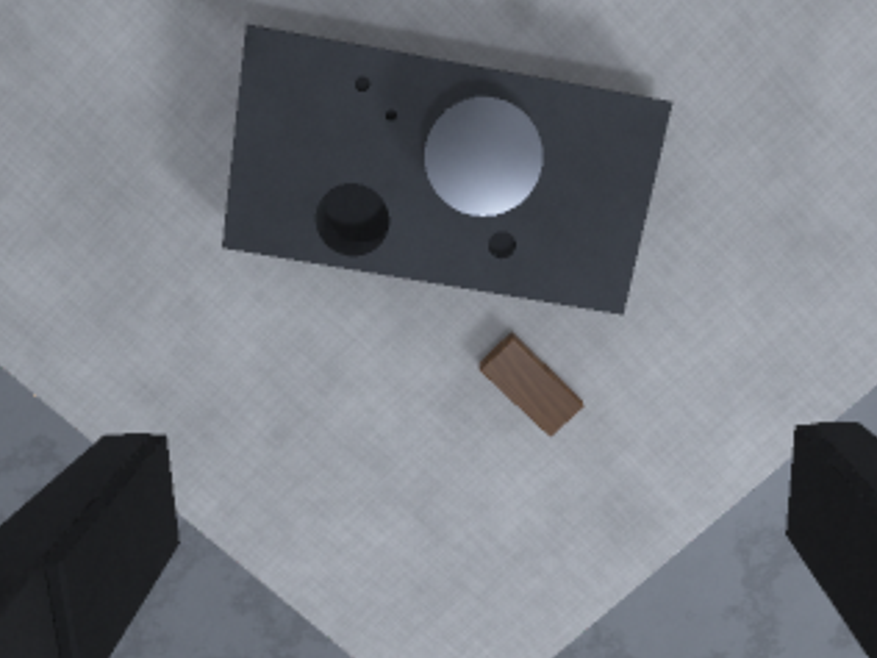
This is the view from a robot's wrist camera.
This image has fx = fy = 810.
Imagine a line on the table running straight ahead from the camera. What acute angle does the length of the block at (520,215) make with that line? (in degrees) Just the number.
83
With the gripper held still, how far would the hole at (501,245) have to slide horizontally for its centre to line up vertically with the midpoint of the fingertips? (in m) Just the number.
0.02
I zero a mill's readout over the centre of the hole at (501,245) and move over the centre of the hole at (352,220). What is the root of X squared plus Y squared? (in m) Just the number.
0.07
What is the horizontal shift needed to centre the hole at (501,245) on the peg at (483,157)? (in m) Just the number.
0.04
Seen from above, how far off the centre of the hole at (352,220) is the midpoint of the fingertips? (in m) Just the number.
0.05
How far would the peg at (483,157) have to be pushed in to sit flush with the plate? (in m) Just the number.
0.02
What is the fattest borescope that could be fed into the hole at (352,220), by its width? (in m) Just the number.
0.03
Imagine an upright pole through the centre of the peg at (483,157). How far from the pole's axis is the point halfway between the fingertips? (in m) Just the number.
0.03
